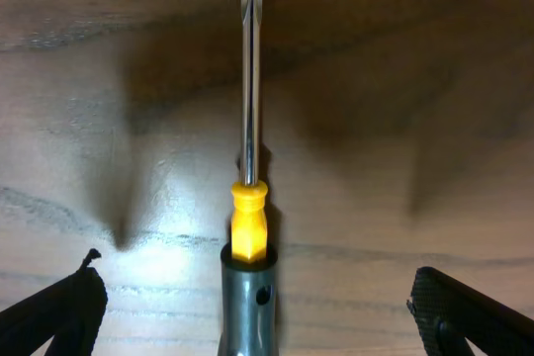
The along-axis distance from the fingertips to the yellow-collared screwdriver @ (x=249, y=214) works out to 0.7 centimeters.
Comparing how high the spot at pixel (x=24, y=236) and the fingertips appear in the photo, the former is higher.
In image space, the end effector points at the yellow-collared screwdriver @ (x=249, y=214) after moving up.
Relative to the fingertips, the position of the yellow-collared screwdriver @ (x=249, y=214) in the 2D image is higher.
